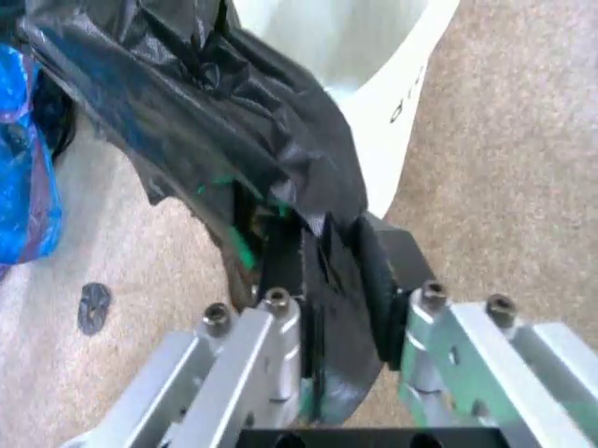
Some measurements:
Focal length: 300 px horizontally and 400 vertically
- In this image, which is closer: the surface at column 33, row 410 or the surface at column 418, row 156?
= surface at column 418, row 156
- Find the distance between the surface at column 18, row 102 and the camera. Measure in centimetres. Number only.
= 50.5
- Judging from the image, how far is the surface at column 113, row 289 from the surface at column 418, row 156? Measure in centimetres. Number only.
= 49.9
